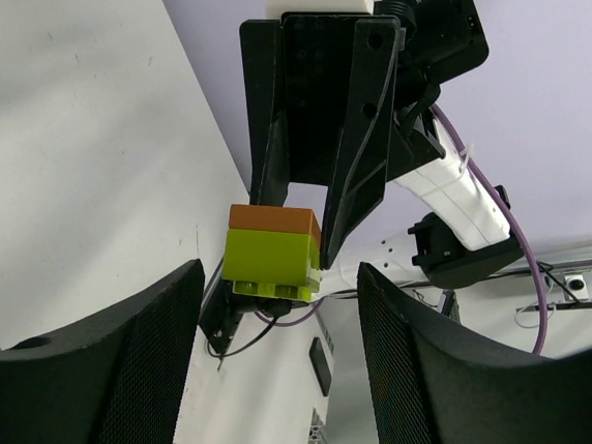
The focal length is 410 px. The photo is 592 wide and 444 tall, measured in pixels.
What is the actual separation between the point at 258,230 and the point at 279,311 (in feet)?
1.564

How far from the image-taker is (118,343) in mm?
79

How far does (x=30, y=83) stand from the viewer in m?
0.423

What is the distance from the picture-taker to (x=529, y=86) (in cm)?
69.3

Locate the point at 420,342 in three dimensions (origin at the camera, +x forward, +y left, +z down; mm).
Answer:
(79, -24, 24)

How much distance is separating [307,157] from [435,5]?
12.3 centimetres

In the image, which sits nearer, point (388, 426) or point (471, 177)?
point (388, 426)

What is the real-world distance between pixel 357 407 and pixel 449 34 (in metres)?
1.453

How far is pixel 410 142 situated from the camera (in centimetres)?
31.8

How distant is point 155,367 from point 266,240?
8.1cm

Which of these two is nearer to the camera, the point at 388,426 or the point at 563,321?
the point at 388,426

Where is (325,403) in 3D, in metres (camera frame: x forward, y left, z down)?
(1.086, -0.079, 0.486)

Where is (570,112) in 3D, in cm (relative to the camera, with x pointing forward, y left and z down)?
(70.7, -48.5, -19.4)

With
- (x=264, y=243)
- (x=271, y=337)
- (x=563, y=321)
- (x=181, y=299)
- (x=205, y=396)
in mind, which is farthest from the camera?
(x=563, y=321)

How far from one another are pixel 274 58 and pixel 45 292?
345 mm

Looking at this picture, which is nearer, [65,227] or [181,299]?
[181,299]

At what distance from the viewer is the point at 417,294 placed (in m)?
1.000

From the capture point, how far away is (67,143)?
455mm

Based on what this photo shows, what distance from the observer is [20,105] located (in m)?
0.407

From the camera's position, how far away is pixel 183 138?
68.2cm

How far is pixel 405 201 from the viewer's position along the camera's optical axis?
86.0 centimetres

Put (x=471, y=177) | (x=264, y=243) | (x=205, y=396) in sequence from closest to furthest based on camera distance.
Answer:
(x=264, y=243), (x=471, y=177), (x=205, y=396)

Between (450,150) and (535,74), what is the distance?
43.1cm
